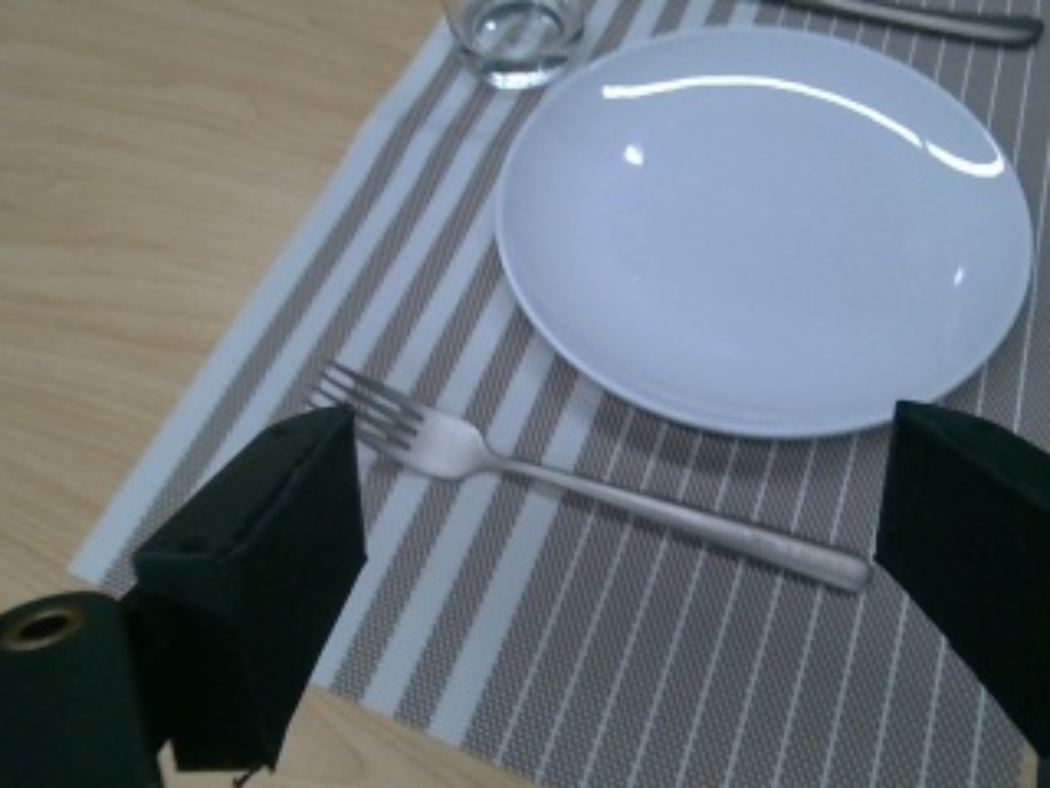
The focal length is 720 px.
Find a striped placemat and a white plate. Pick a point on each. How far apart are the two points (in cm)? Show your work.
Striped placemat: at (605, 655), depth ≈ 22.2 cm
White plate: at (766, 244), depth ≈ 28.6 cm
Gap in the image plane ≈ 15.7 cm
Depth gap = 28.6 - 22.2 = 6.4 cm
Total distance = √(gap in the image plane² + depth gap²) = √(15.7² + 6.4²) = 17.0 cm
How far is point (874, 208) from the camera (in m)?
0.29
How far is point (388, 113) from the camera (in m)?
0.34
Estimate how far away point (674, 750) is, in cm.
20.9
